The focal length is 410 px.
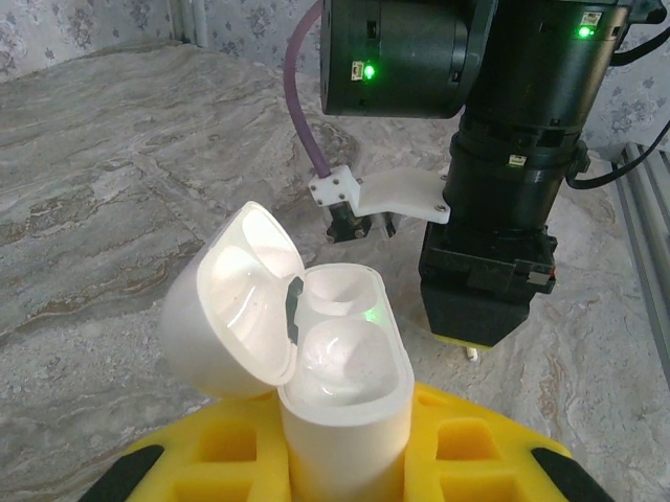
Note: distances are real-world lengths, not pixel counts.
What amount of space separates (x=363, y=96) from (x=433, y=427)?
5.17 inches

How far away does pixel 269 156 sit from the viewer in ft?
1.414

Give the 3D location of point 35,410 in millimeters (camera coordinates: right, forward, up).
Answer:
(-160, 219, -86)

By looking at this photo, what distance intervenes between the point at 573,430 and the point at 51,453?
0.293 metres

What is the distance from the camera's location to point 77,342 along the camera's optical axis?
0.821 feet

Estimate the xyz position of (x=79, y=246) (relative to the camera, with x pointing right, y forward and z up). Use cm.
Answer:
(-19.1, 30.7, 0.4)

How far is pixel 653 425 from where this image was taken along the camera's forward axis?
0.260 m

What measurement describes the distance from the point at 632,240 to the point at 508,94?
0.339 metres

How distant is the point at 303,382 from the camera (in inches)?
2.44

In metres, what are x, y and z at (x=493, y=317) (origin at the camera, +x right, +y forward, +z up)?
(0.081, 0.206, -0.033)

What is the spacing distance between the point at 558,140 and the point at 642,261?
0.296m

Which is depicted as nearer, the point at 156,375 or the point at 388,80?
the point at 388,80

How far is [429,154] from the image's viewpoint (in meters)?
0.477

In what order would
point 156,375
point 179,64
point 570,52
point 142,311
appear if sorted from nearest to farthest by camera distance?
1. point 570,52
2. point 156,375
3. point 142,311
4. point 179,64

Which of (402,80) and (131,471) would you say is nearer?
(131,471)

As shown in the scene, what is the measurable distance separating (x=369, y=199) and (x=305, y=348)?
0.156m

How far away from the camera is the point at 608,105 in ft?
1.831

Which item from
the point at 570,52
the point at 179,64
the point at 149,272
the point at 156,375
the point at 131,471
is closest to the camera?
the point at 131,471

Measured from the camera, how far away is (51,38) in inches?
20.26

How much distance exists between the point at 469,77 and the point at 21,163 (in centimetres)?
39.7

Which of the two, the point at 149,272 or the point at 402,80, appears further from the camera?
the point at 149,272

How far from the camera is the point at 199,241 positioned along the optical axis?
12.90 inches

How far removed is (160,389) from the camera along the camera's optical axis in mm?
236
